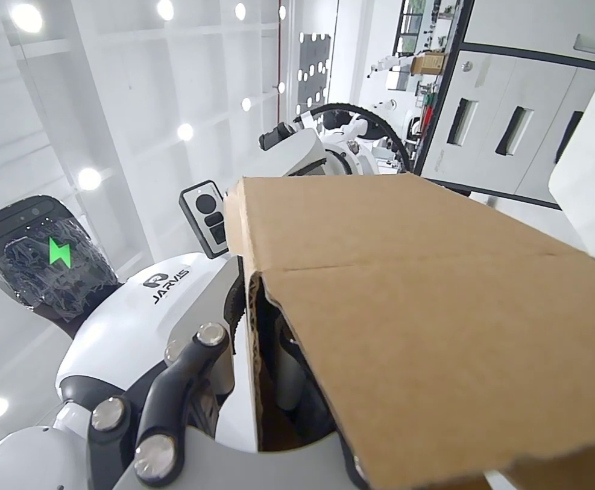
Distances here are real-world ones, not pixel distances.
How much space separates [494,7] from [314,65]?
6.758 m

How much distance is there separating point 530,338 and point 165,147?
497.4cm

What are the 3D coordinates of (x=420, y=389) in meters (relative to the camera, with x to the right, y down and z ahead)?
(0.026, 0.031, 0.062)

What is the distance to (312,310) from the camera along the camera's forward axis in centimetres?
7.5

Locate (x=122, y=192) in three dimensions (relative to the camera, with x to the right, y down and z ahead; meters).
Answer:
(-2.473, -0.728, 3.893)

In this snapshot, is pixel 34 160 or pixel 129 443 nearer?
pixel 129 443

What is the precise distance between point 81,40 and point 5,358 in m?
3.937

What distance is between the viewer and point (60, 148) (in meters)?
3.302

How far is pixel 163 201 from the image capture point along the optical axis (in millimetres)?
4437

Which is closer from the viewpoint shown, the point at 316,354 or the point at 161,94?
the point at 316,354

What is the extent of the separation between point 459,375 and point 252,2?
7.177 metres

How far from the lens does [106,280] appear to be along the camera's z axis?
1.573 feet

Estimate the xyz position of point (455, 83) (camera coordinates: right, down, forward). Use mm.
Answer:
(468, -482, 904)

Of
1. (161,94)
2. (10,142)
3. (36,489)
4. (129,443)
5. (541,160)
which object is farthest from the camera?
(161,94)

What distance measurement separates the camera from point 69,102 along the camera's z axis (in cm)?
331.9

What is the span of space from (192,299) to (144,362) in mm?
95

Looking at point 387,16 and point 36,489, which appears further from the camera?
point 387,16

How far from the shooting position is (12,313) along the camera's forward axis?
10.114ft

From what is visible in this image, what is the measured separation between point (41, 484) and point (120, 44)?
4.810 meters

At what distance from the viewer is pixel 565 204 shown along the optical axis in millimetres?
500

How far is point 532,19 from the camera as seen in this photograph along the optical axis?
2.387 feet

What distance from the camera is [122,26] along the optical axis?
3.548m

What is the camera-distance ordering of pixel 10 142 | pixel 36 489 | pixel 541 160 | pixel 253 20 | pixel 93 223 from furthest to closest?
pixel 253 20 → pixel 93 223 → pixel 10 142 → pixel 541 160 → pixel 36 489
